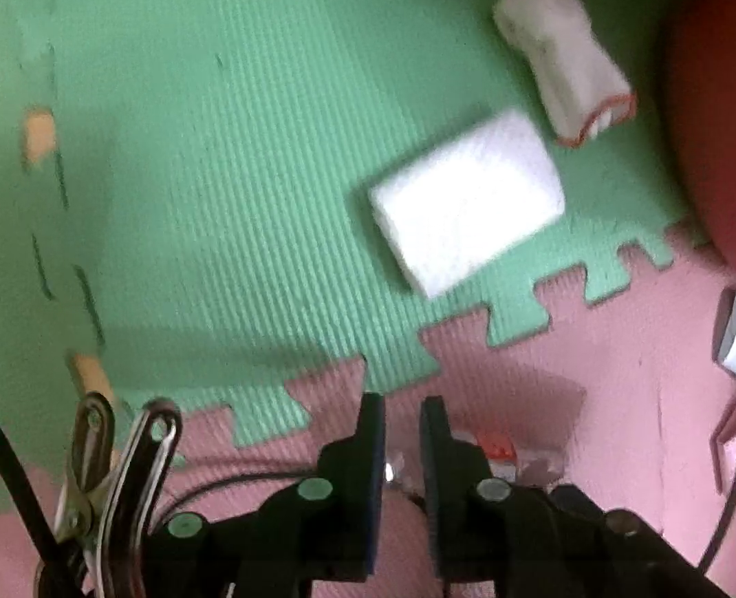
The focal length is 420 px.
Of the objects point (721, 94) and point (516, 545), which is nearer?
point (516, 545)

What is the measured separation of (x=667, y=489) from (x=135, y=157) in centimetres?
36.4

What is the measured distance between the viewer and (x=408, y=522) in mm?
177

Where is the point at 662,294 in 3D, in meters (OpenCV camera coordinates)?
(0.169, -0.002, 0.200)

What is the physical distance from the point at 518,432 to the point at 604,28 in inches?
9.35

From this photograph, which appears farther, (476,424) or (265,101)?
(476,424)

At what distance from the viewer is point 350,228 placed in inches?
6.57

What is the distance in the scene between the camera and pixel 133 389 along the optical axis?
15.4 centimetres

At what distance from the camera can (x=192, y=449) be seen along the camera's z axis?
160mm

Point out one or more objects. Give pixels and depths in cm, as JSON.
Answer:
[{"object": "folded white paper towel", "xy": [465, 211], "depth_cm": 15.8}]

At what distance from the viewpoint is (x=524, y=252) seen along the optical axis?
0.595 ft

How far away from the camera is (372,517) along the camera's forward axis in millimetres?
78

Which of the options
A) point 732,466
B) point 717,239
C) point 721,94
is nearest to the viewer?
point 721,94

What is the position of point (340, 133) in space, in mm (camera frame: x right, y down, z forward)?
(-12, -67, 163)

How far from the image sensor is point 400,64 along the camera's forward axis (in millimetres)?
166

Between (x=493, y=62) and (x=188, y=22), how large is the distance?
14.4 cm

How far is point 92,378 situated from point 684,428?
338 mm

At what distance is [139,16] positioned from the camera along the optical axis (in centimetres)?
14.2
